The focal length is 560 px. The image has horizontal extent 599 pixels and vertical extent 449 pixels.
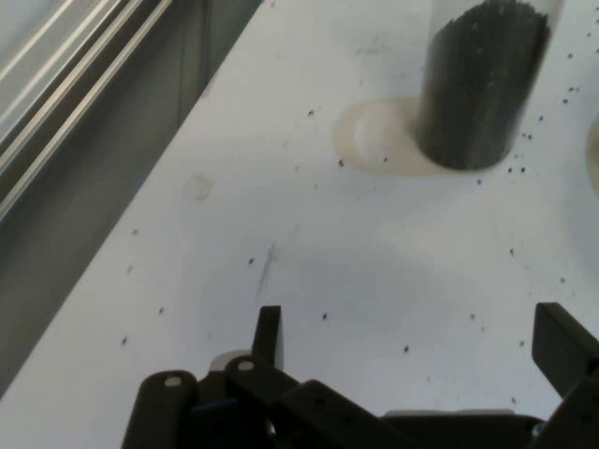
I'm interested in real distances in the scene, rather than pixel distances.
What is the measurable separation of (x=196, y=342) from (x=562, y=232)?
223 millimetres

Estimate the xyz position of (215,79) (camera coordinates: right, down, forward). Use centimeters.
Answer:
(-6.4, -11.0, 43.2)

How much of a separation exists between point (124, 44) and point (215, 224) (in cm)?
26.0

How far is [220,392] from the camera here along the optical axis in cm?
13.0

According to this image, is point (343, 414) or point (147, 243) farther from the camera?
point (147, 243)

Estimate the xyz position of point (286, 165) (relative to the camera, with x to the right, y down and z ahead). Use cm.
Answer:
(-0.9, -4.0, 38.3)

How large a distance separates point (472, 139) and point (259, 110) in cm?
15.3

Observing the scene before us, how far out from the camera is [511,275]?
1.071ft

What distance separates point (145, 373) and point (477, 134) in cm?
23.5

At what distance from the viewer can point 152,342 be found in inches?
12.80

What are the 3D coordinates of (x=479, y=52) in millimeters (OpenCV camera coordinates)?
(90, -86, 286)

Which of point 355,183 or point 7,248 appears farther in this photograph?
point 7,248

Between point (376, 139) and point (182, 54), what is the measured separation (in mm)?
470

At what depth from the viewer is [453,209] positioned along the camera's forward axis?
35.3cm

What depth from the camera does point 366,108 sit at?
402mm

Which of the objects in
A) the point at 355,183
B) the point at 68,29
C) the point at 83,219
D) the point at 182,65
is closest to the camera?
the point at 355,183

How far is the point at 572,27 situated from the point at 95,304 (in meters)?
0.39

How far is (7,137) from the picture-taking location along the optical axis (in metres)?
0.44

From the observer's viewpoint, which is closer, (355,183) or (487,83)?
(487,83)

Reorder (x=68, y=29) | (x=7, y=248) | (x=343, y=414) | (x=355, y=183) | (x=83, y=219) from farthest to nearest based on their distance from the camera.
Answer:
(x=83, y=219)
(x=7, y=248)
(x=68, y=29)
(x=355, y=183)
(x=343, y=414)

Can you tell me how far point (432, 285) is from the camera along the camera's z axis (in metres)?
0.33

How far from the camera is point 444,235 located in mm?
344

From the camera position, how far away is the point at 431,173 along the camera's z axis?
0.37m
